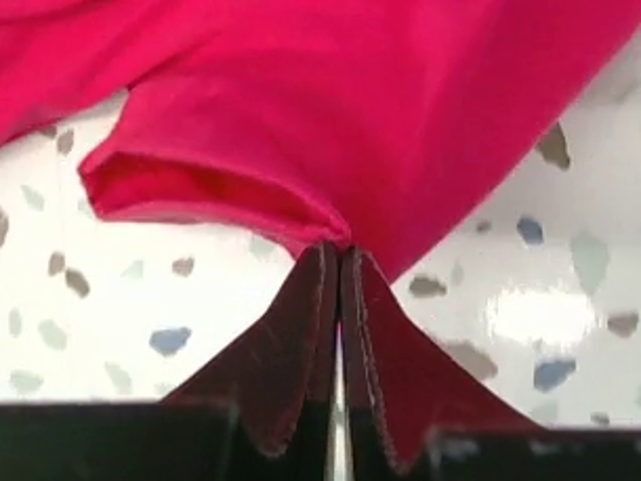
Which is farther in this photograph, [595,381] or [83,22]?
[83,22]

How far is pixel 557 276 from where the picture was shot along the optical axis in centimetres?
27.7

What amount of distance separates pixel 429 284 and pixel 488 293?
2.1 centimetres

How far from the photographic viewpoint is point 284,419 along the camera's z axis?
0.075 meters

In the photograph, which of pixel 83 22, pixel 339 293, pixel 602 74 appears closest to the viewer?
pixel 339 293

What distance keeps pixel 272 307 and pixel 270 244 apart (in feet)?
0.666

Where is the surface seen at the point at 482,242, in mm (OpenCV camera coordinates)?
(56, 0, 285)

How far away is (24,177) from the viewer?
0.350 meters

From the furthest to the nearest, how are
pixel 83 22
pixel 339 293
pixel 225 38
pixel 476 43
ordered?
pixel 83 22 → pixel 225 38 → pixel 476 43 → pixel 339 293

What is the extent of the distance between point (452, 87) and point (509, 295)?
0.083m

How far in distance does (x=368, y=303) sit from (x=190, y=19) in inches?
8.72

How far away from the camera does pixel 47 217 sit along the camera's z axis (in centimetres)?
34.9

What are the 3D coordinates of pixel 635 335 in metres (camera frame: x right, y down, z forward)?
(0.103, 0.031, 0.271)

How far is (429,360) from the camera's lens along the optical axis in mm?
94

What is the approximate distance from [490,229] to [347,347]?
192 mm

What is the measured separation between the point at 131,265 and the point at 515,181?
0.515 feet

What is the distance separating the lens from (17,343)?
1.194 ft

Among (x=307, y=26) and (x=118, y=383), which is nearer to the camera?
(x=307, y=26)

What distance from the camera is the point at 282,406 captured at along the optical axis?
7.9 centimetres

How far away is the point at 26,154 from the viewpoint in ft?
1.143

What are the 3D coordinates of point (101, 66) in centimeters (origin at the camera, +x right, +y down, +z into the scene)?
(-8.6, -6.9, 32.3)

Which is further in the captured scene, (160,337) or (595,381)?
(160,337)

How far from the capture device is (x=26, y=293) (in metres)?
0.359
